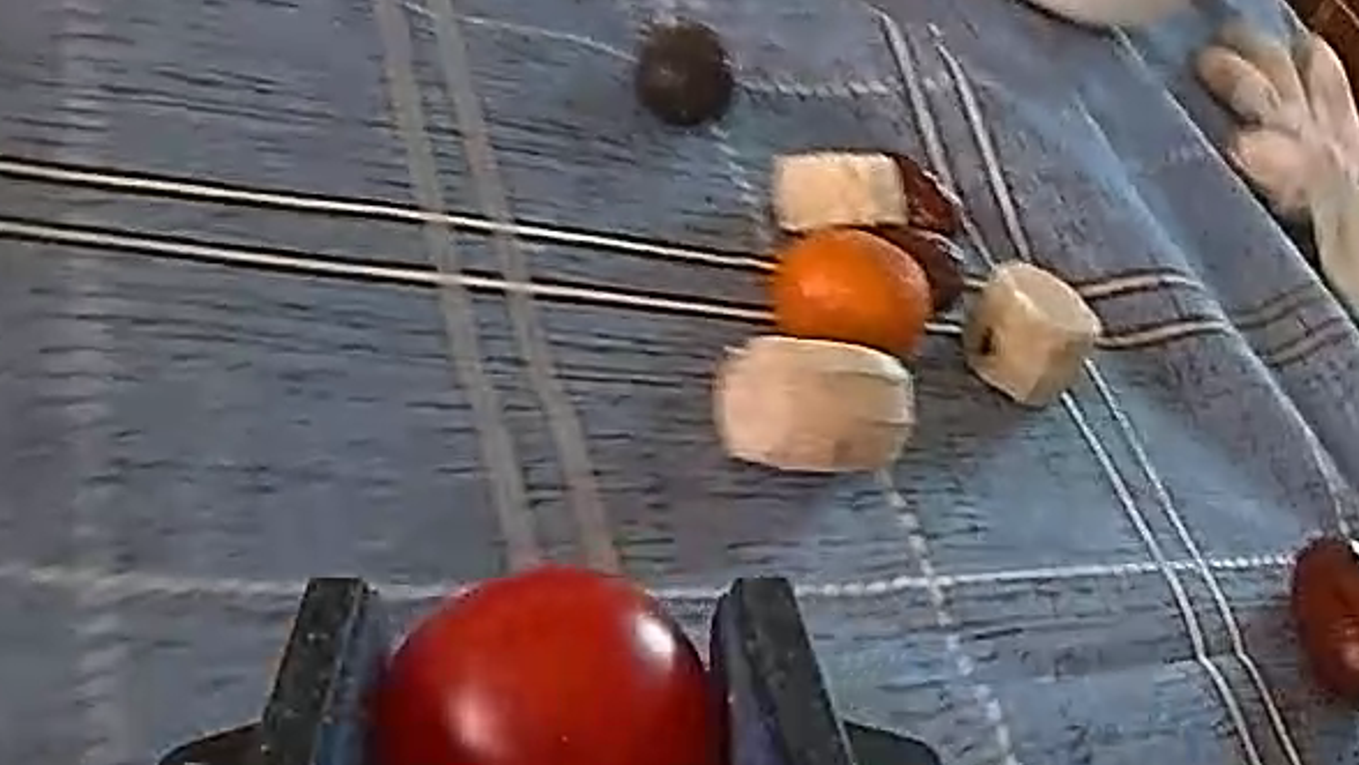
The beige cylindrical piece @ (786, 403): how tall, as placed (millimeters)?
23
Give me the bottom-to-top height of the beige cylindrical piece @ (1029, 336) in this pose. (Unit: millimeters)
20
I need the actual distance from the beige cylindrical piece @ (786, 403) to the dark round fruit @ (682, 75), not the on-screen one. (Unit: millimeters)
107
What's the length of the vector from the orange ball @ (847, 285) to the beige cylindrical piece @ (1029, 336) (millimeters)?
53
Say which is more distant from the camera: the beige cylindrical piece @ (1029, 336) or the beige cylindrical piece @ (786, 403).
beige cylindrical piece @ (1029, 336)
